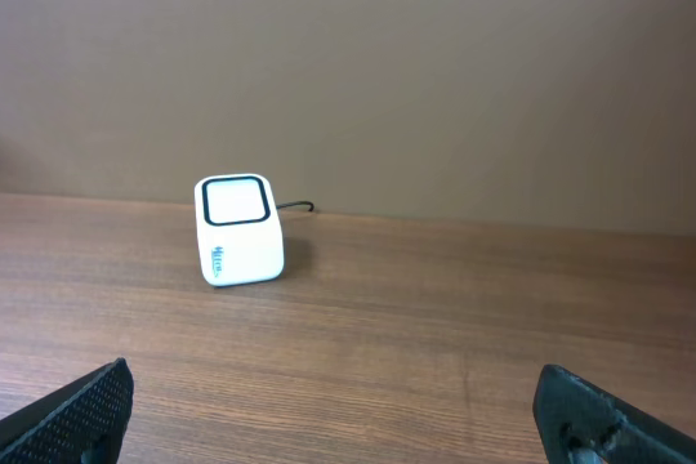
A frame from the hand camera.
* **the white scanner at (239,223) width, estimated:** 3.5 in
